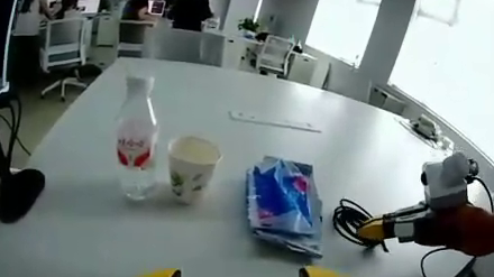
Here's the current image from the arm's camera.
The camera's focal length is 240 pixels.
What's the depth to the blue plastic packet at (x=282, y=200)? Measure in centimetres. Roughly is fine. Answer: Its depth is about 33 centimetres.
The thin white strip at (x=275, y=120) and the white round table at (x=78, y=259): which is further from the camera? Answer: I'd go with the thin white strip.
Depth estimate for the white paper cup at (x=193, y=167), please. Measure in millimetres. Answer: Roughly 293 millimetres.
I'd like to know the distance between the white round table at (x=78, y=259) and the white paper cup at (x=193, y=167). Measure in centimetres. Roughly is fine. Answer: I get 19 centimetres.
